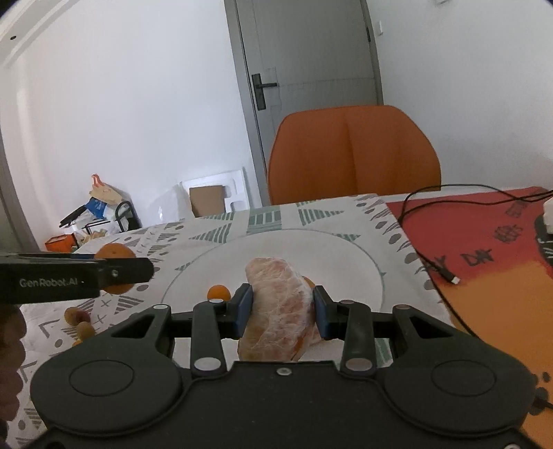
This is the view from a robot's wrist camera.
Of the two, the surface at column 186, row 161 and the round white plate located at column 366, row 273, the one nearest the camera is the round white plate located at column 366, row 273.
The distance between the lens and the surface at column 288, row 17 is 121.5 cm.
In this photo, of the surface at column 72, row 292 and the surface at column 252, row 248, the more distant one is the surface at column 252, row 248.
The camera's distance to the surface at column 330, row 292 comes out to 24.5 cm.
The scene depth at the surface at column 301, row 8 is 118.3 cm.
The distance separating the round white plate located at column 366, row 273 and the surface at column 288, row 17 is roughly 168.1 cm.
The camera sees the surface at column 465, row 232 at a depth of 31.6 cm.
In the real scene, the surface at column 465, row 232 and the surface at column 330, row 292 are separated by 24.2 cm, point to point.
